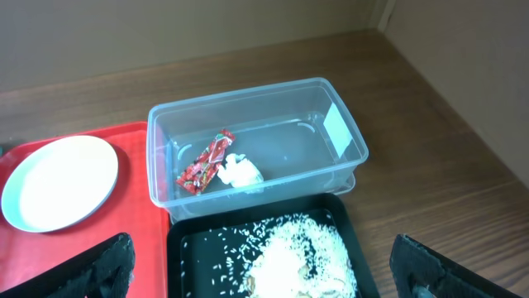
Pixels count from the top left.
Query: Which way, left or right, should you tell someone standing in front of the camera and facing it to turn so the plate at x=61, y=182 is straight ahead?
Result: right
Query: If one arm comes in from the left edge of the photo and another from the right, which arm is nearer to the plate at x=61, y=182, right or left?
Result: left
